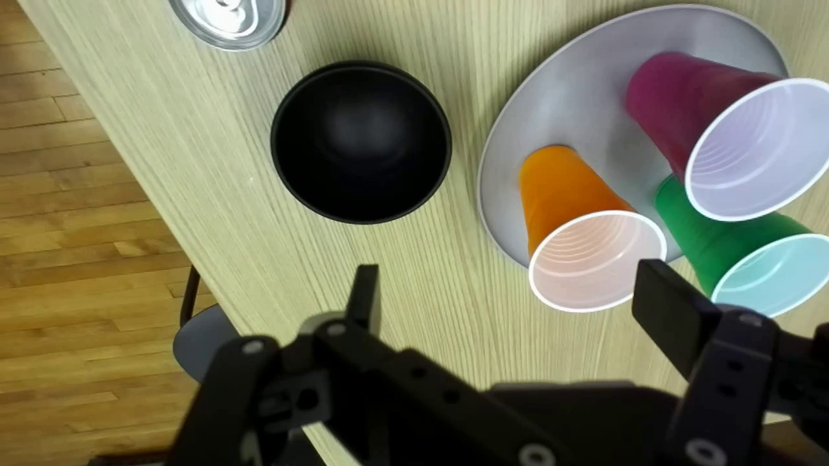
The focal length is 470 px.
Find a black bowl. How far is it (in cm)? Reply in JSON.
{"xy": [361, 142], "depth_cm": 36.8}
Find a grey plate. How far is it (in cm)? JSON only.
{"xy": [511, 175], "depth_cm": 41.1}
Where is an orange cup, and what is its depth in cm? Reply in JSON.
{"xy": [570, 195], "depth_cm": 32.4}
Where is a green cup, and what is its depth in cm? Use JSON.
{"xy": [699, 227], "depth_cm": 37.7}
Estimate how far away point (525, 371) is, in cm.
60.1
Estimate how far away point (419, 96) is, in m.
0.306
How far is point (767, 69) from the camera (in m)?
0.365
